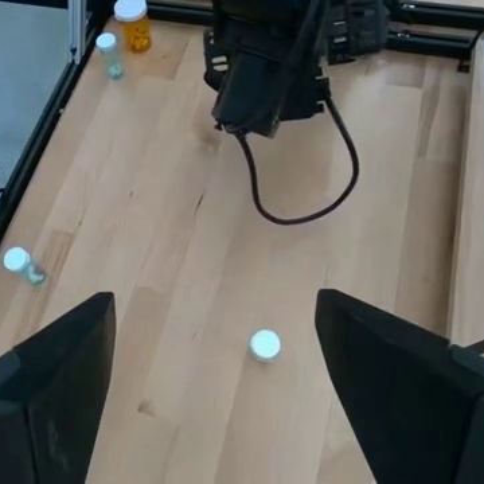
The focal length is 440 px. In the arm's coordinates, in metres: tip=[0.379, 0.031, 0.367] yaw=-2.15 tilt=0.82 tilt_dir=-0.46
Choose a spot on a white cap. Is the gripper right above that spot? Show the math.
White cap: at (266, 340)
Going straight down, the gripper lands at: (236, 415)
Gap right in the image ≈ 0.032 m
Gap up in the image ≈ 0.061 m
Image right, in the arm's axes = (cos(yaw), sin(yaw)) = (cos(-2.15), sin(-2.15)) = (-0.547, -0.837)
Image up, in the arm's axes = (-sin(yaw), cos(yaw)) = (0.837, -0.547)
Move = gap right × image right + gap up × image up = 0.032 × (-0.547, -0.837) + 0.061 × (0.837, -0.547) = (0.034, -0.060) m
New position = tip + move = (0.379, 0.031) + (0.034, -0.060) = (0.413, -0.029) m
Length of the move = √(0.034² + (-0.060)²) = 0.069 m
Lined up (within 0.02 m)? 0.069 ≥ 0.02, so no
